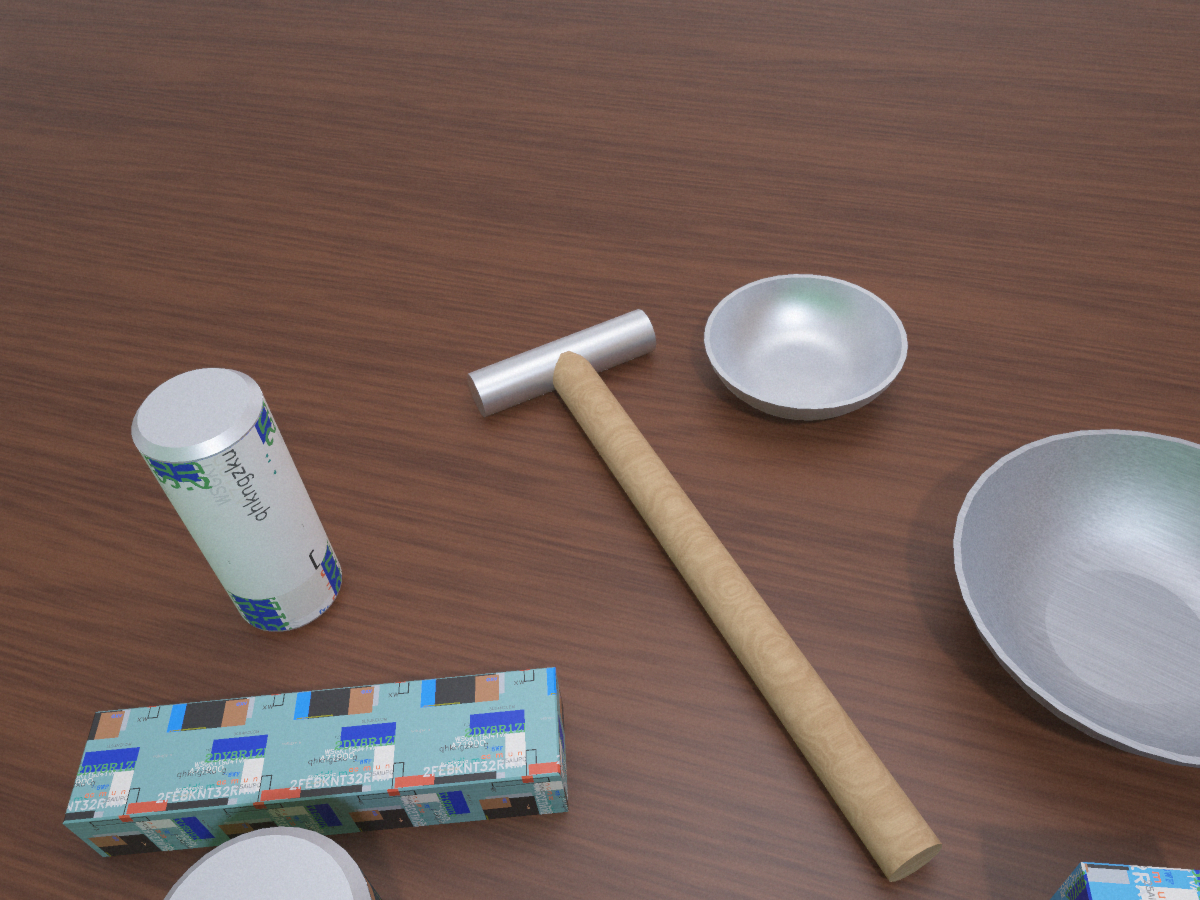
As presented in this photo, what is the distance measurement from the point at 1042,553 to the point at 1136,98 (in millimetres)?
462

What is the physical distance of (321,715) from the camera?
415mm

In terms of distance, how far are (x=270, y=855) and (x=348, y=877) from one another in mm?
25

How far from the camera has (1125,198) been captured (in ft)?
2.21

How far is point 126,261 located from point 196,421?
0.37 m

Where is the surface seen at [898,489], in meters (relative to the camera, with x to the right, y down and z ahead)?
(0.156, 0.021, 0.522)

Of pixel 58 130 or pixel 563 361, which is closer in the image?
pixel 563 361

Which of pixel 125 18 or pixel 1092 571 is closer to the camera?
pixel 1092 571

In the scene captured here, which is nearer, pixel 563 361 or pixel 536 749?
pixel 536 749

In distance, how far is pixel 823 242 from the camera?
0.66m

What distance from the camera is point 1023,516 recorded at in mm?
478

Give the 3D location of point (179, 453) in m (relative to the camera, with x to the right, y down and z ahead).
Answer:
(-0.165, 0.001, 0.390)

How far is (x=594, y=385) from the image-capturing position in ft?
1.81

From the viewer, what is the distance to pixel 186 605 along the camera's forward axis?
50.3cm

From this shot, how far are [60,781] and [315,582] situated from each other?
138 millimetres

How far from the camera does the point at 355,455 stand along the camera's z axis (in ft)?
1.85

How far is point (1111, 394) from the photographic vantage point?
0.56 metres
